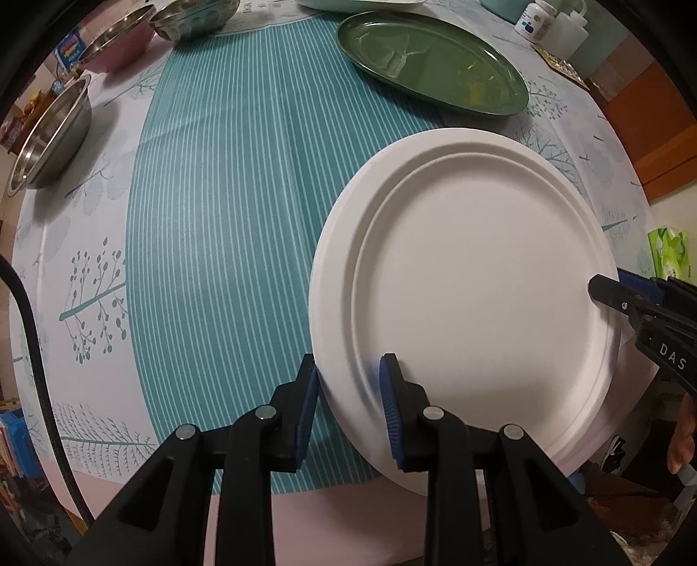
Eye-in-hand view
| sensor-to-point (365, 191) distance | 12.1 centimeters |
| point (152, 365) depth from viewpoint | 12.1 centimeters |
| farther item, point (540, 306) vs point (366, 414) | point (540, 306) |
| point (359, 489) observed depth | 12.2 centimeters |
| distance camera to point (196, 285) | 12.9 centimeters |
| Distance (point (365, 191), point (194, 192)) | 10.3 centimeters |
